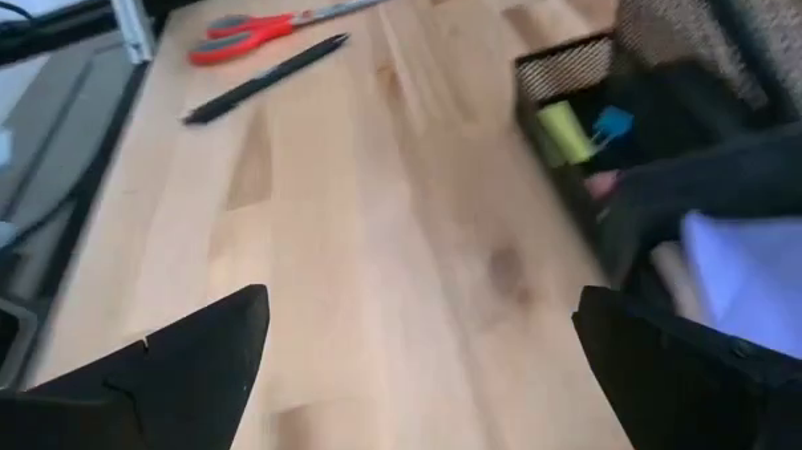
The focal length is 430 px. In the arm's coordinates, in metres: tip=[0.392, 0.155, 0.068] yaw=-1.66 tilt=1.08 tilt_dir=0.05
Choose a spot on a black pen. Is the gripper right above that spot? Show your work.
Black pen: at (219, 106)
Where the gripper would land: (465, 399)
Offset right in the image ≈ -0.159 m
Offset up in the image ≈ 0.227 m
Image right, in the arm's axes = (cos(yaw), sin(yaw)) = (cos(-1.66), sin(-1.66)) = (-0.089, -0.996)
Image up, in the arm's axes = (-sin(yaw), cos(yaw)) = (0.996, -0.089)
Move = offset right * image right + offset up * image up = -0.159 * (-0.089, -0.996) + 0.227 * (0.996, -0.089) = (0.240, 0.138) m
Target = tip + move = (0.392, 0.155) + (0.240, 0.138) = (0.632, 0.293) m
Distance to move = sqrt(0.240^2 + 0.138^2) = 0.277 m
Lined up (within 0.02 m)? 0.277 >= 0.02, so no
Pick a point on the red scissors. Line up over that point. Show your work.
Red scissors: at (239, 33)
Where the gripper would land: (465, 399)
Offset right in the image ≈ -0.162 m
Offset up in the image ≈ 0.330 m
Image right, in the arm's axes = (cos(yaw), sin(yaw)) = (cos(-1.66), sin(-1.66)) = (-0.089, -0.996)
Image up, in the arm's axes = (-sin(yaw), cos(yaw)) = (0.996, -0.089)
Move = offset right * image right + offset up * image up = -0.162 * (-0.089, -0.996) + 0.330 * (0.996, -0.089) = (0.343, 0.132) m
Target = tip + move = (0.392, 0.155) + (0.343, 0.132) = (0.735, 0.287) m
Distance to move = sqrt(0.343^2 + 0.132^2) = 0.368 m
Lined up to begin with (within 0.02 m)? 0.368 >= 0.02, so no
